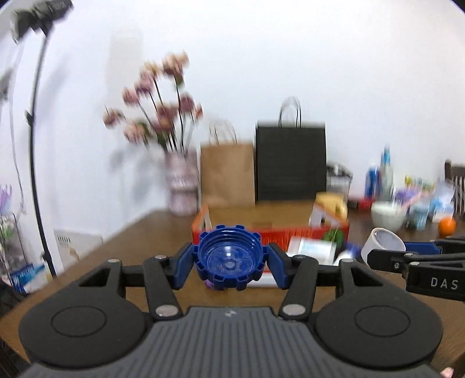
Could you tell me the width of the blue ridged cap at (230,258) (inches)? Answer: Looks like 1.7 inches.
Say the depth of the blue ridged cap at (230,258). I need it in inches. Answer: The depth is 5.7 inches.
